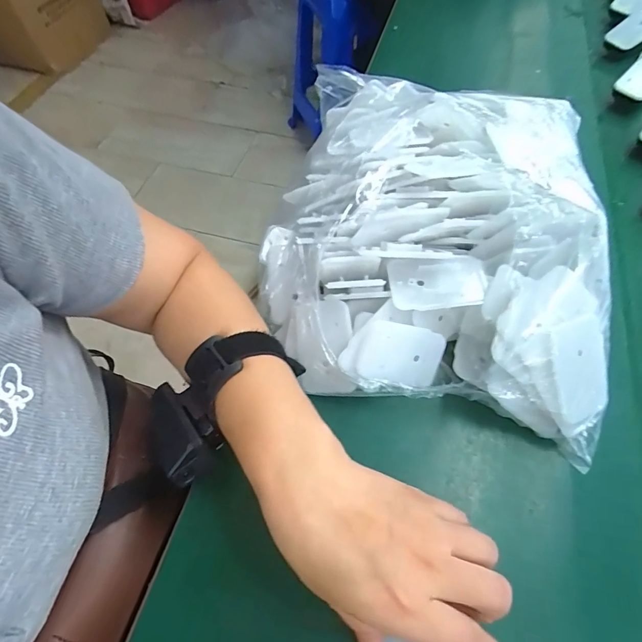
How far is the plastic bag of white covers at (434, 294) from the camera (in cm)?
31.3
